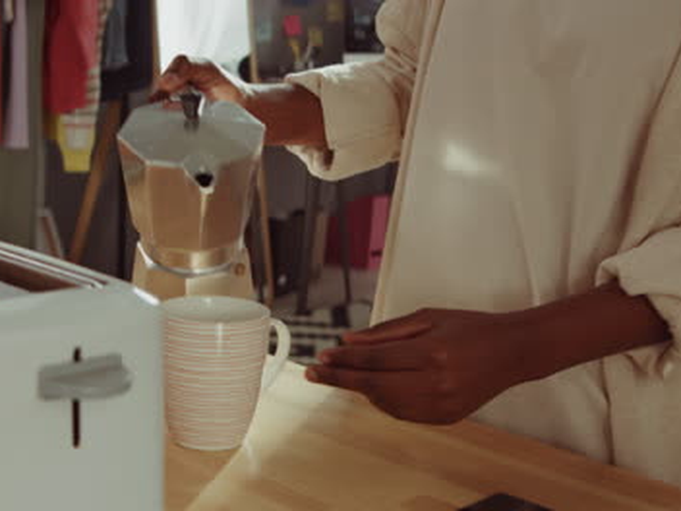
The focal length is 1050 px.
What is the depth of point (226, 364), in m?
0.863
